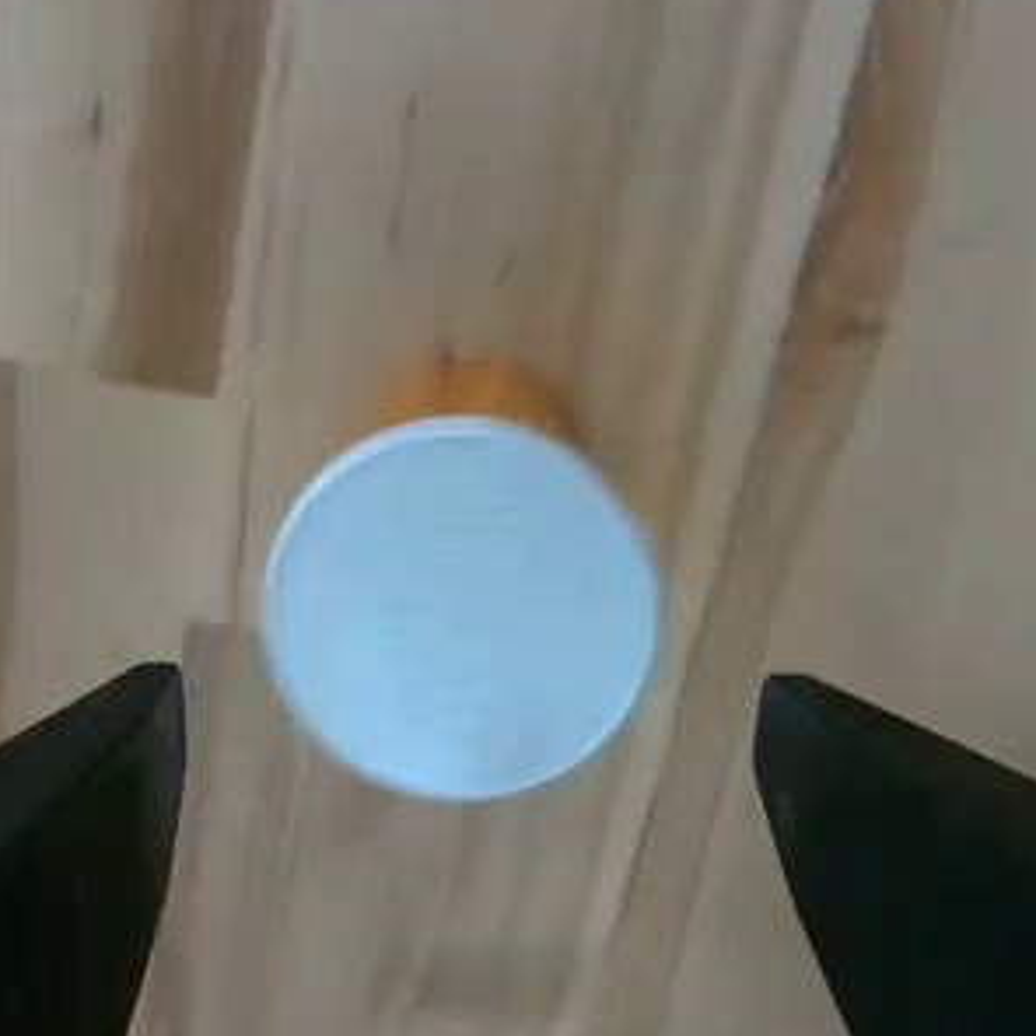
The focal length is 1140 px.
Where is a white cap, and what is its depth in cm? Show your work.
Location: (460, 607)
Endpoints: (321, 748), (598, 470)
Size in the image = sqrt((598 - 321)**2 + (748 - 470)**2) = 392 px
True size ~ 4.6 cm
Distance from the camera = focal length * true size / size in the image = 1140 * 4.6 / 392 = 13.4 cm
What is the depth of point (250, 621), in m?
0.202
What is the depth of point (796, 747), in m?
0.098
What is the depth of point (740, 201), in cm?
17.5
